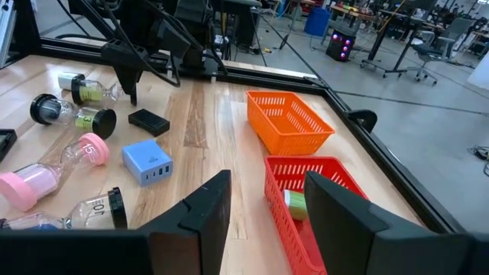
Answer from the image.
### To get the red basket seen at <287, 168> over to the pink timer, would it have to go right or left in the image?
left

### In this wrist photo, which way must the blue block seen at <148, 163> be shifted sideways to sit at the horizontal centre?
right

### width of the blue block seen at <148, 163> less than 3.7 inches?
Yep.

